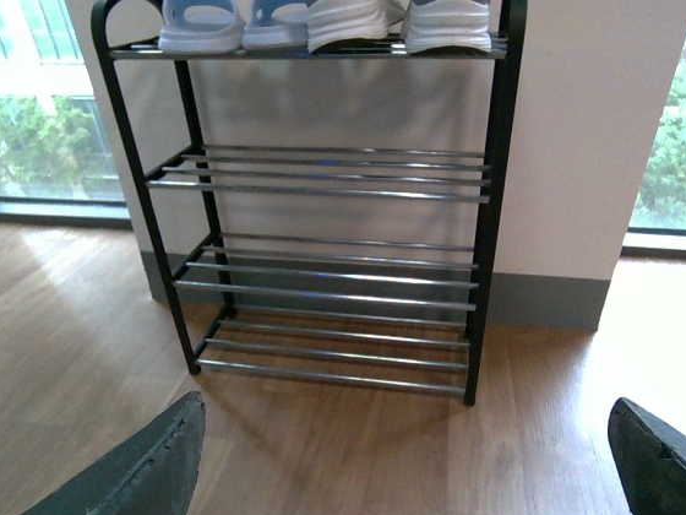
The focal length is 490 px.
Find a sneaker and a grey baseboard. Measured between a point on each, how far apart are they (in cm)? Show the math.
Sneaker: at (439, 25), depth ≈ 49.2 cm
Grey baseboard: at (581, 312), depth ≈ 96.7 cm
Difference across the image ≈ 46.4 cm
Depth difference = 96.7 - 49.2 = 47.5 cm
Total distance = √(difference across the image² + depth difference²) = √(46.4² + 47.5²) = 66.4 cm
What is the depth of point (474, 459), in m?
0.734
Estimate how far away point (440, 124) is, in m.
0.771
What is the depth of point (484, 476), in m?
0.707
